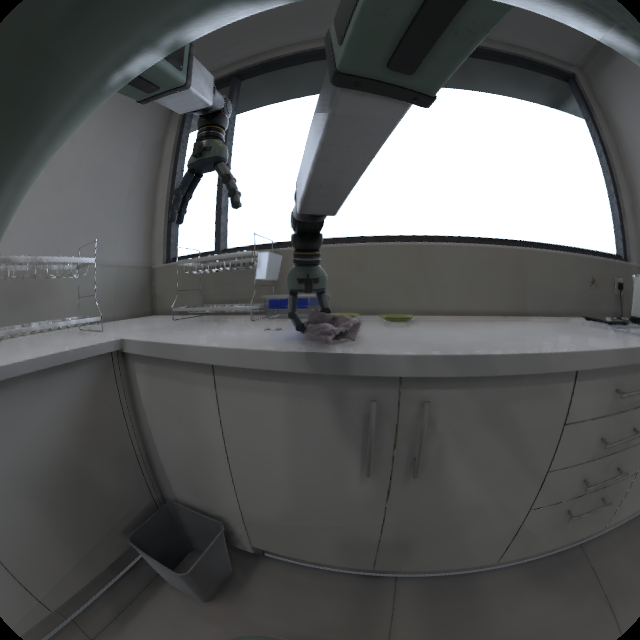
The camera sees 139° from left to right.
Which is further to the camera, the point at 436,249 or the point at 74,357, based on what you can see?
the point at 436,249

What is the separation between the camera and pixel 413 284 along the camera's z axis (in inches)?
41.07

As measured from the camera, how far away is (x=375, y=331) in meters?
0.672

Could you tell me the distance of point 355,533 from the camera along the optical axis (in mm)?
517

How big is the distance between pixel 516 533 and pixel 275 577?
789mm

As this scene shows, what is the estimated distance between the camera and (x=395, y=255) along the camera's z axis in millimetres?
1048

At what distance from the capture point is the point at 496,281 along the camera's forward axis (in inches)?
37.25

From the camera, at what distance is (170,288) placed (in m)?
1.366

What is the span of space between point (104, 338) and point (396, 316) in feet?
3.201

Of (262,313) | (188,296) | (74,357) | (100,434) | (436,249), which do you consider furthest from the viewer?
(188,296)

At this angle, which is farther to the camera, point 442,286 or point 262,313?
point 262,313

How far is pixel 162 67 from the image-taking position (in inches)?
6.36

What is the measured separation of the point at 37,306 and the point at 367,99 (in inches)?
54.45

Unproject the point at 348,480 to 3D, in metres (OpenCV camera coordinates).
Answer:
(0.062, 0.352, 0.501)

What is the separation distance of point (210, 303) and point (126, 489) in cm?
97.5

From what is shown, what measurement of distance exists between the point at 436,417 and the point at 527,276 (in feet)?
3.009

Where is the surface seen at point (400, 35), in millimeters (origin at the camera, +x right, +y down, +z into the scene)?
(51, -180, 90)

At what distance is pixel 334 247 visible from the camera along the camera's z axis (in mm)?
1108

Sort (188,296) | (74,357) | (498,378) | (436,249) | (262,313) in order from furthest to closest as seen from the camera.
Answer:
(188,296), (262,313), (436,249), (74,357), (498,378)

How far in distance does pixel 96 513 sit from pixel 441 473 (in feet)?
3.103

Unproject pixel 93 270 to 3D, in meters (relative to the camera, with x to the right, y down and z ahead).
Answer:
(-1.160, -0.253, 0.980)

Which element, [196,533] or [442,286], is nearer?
[196,533]

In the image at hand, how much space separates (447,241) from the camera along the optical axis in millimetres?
1004
